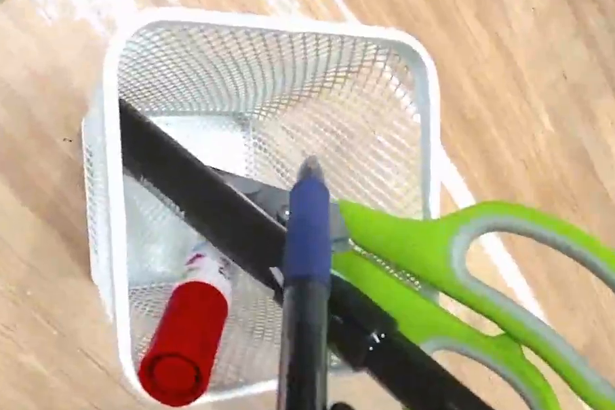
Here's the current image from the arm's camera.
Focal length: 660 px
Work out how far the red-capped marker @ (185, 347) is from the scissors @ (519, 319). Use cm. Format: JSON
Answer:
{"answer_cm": 8.7}
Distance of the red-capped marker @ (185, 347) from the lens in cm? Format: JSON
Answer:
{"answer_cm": 15.6}
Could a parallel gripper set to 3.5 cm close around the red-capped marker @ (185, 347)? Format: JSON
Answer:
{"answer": true}
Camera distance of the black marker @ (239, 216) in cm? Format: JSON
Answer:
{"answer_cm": 19.2}
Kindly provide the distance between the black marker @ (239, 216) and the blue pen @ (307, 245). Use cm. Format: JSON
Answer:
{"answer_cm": 4.6}
